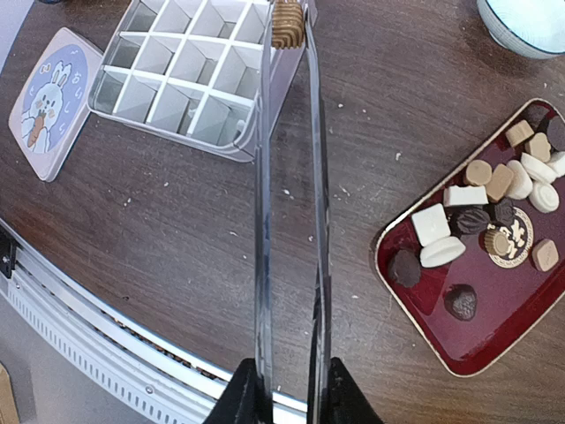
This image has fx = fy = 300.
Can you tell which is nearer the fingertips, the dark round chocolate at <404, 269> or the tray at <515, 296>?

The dark round chocolate.

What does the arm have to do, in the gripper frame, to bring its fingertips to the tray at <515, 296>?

21.4 cm to the right, then 7.6 cm down, then 10.6 cm forward.

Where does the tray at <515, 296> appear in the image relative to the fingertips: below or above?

Above.

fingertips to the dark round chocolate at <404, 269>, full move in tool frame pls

9.0 cm to the right, then 4.4 cm down, then 12.0 cm forward.

